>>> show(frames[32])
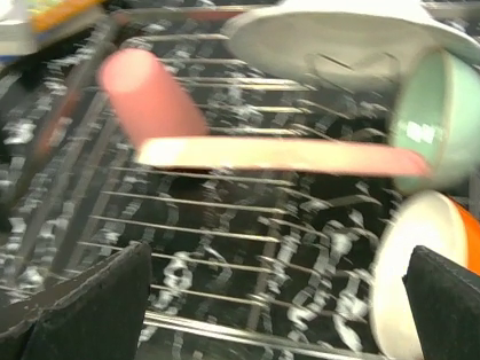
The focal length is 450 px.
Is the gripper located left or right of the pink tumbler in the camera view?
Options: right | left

right

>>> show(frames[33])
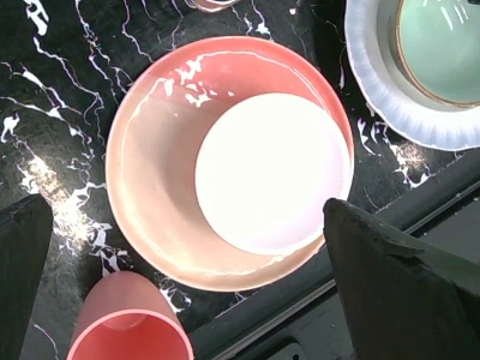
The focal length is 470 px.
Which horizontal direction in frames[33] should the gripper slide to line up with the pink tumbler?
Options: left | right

left

